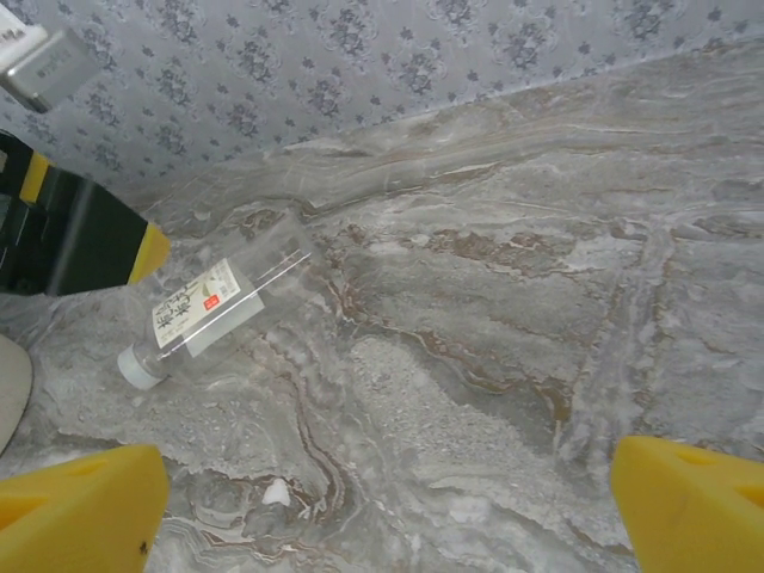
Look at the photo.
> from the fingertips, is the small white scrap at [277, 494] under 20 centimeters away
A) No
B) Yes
A) No
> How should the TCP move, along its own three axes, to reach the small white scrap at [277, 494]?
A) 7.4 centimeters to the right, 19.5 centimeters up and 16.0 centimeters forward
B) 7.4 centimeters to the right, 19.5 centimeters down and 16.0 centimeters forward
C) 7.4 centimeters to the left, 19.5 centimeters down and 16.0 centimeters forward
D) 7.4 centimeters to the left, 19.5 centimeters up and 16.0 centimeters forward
C) 7.4 centimeters to the left, 19.5 centimeters down and 16.0 centimeters forward
